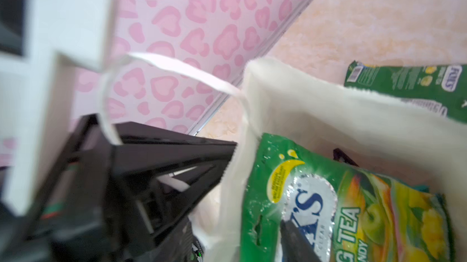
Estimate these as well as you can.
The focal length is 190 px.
* **the green snack pouch at <440, 88> up/down from approach axis (gripper frame):** Up by 1.1 centimeters.
* **fingertip plane to the green snack pouch at <440, 88>:** 19.4 centimeters.
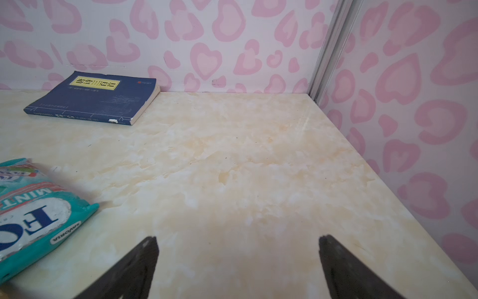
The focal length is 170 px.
* **the dark blue book up/down from approach axis (gripper frame):** Up by 2.8 centimeters.
* **fingertip plane to the dark blue book:** 27.5 centimeters.
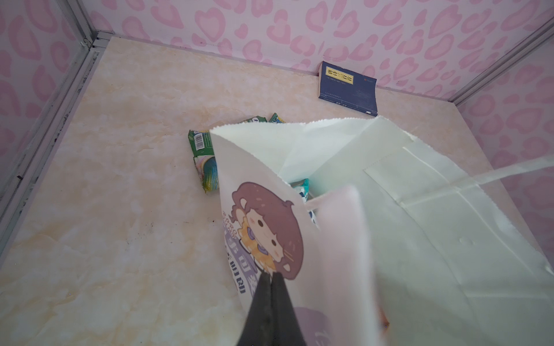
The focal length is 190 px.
* **fingertip plane to the green snack at <199, 137>:** 31.3 centimeters.
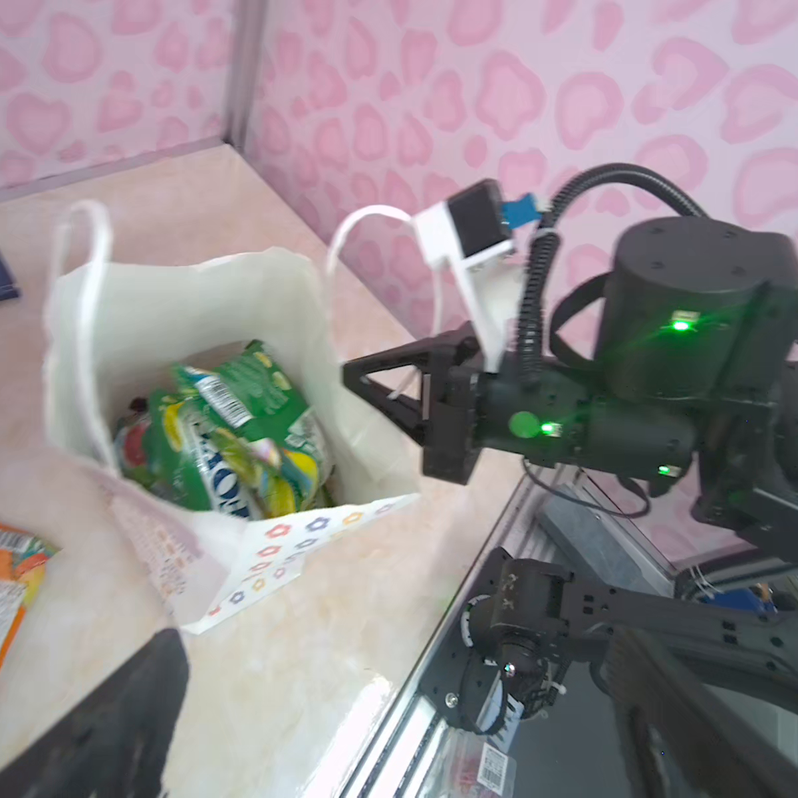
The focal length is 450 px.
* **fingertip plane to the green snack at <245, 397>:** 24.6 centimeters.
